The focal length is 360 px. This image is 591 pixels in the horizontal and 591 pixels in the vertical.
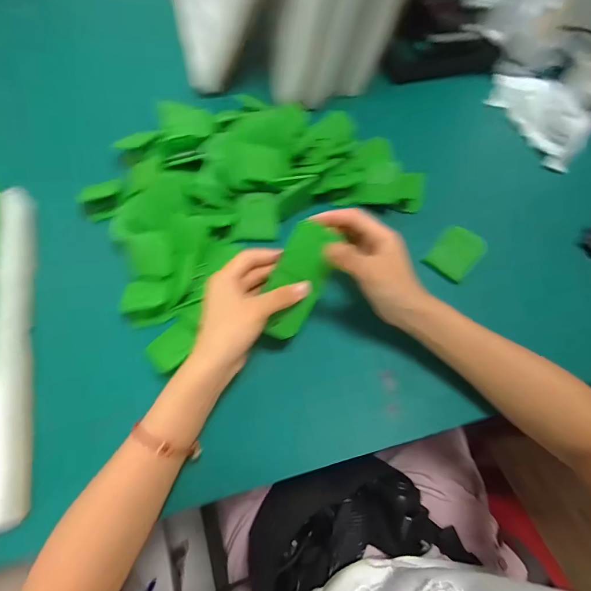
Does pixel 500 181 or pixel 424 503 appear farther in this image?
pixel 500 181

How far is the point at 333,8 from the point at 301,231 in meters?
0.292

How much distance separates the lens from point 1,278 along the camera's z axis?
37.7 cm

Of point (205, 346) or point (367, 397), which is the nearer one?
point (205, 346)

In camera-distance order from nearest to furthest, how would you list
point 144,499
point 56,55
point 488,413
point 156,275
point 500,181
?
point 144,499 < point 488,413 < point 156,275 < point 500,181 < point 56,55

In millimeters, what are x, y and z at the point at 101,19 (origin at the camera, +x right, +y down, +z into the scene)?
(-391, -558, 759)

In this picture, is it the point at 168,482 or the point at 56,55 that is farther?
the point at 56,55

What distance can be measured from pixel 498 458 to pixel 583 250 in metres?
0.350

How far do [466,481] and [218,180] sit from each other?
51.8cm

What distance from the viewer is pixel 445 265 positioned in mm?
416

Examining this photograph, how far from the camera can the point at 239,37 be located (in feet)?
1.618

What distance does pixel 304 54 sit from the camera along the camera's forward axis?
0.474 metres

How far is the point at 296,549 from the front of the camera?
40.1cm

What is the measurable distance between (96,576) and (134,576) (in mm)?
452

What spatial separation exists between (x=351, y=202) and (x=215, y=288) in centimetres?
24.6

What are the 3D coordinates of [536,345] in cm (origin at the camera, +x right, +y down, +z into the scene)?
(41.8, 8.7, 60.4)

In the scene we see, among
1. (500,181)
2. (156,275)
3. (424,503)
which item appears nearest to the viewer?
(156,275)

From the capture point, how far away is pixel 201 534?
88.9 centimetres

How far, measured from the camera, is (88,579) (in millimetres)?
242

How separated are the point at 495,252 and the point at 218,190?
484mm

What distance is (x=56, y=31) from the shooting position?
2.484 ft

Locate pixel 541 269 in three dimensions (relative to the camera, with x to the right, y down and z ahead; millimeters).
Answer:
(366, -39, 523)

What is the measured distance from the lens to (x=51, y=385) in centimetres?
90.6
